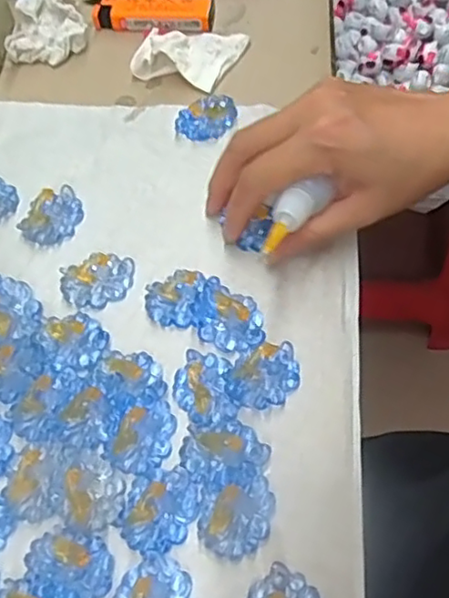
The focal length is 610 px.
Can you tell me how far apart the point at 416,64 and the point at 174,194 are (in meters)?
0.457

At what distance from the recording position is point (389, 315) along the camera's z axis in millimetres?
1005

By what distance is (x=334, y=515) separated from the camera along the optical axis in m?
0.256

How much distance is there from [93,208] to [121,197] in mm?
17

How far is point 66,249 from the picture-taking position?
0.336 m

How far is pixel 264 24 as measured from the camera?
42.0 centimetres

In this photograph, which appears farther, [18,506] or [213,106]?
[213,106]

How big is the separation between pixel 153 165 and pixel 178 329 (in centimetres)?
11.0

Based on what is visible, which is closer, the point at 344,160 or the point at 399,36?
the point at 344,160

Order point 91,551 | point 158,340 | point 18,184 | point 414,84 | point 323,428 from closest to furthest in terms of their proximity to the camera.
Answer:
1. point 91,551
2. point 323,428
3. point 158,340
4. point 18,184
5. point 414,84

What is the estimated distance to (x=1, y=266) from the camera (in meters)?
0.333

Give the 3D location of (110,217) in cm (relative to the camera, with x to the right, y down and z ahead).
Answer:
(-6.4, -4.5, 34.6)

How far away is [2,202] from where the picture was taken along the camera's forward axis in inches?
13.85

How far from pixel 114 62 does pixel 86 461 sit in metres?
0.272

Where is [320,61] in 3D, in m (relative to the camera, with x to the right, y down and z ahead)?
(0.062, -0.153, 0.405)

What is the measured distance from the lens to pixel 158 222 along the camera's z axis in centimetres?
34.2

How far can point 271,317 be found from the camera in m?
0.307

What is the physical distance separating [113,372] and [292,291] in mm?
99

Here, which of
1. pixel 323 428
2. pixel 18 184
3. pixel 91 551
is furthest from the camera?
pixel 18 184

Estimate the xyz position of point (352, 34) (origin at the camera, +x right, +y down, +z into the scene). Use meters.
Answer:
(0.147, -0.302, 0.718)

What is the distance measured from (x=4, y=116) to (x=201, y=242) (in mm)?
165

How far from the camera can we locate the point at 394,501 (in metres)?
0.347
